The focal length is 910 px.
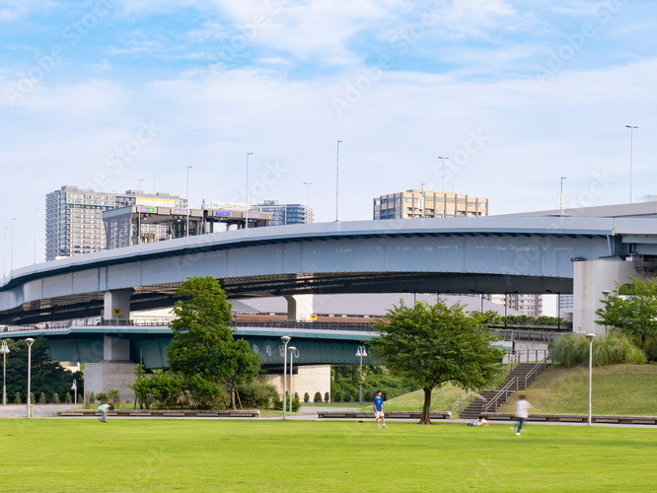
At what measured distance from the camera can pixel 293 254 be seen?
74.8 meters

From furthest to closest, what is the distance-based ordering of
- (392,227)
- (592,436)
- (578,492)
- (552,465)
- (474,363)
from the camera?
(392,227) → (474,363) → (592,436) → (552,465) → (578,492)

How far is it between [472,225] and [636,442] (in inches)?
1377

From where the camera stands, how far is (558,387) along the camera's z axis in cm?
5022

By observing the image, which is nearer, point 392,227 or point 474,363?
point 474,363

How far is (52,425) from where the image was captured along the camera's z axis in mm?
38725

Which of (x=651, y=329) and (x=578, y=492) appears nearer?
(x=578, y=492)

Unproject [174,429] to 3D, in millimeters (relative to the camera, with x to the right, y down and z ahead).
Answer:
(-6083, 7212, 35872)

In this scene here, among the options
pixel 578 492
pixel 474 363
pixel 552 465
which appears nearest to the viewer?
pixel 578 492

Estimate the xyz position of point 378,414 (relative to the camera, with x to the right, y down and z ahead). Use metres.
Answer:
(2.04, 6.88, 37.32)

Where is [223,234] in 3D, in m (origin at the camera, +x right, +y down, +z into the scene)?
(-8.89, -1.03, 77.25)

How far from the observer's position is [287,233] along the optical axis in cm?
7299

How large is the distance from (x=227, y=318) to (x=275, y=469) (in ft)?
117

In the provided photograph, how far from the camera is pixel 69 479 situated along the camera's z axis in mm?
17254

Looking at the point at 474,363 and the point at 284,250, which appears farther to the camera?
the point at 284,250

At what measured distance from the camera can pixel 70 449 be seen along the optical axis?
82.0 ft

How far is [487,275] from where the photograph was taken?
69400 millimetres

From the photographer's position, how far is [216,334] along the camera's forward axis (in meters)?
54.2

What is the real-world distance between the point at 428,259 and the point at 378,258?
4.26 metres

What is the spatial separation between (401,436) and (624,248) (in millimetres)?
33252

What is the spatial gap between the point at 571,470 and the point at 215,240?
197 ft

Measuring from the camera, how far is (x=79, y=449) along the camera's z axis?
82.0 ft

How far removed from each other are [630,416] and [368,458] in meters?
24.7
